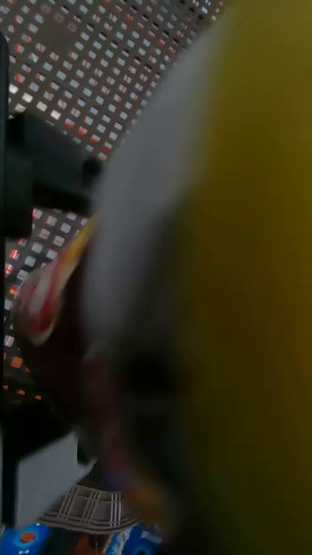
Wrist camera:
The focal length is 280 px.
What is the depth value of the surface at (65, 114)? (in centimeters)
about 23.2 cm
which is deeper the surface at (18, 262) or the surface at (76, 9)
the surface at (76, 9)
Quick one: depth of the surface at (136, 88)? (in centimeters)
about 25.7 cm
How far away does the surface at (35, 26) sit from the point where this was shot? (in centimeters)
about 23.2 cm
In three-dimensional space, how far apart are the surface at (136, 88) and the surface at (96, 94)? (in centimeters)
about 4.0 cm
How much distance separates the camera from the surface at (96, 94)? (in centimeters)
about 24.3 cm
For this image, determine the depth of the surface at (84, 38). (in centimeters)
about 24.5 cm
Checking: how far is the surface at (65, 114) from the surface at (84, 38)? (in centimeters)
about 7.7 cm
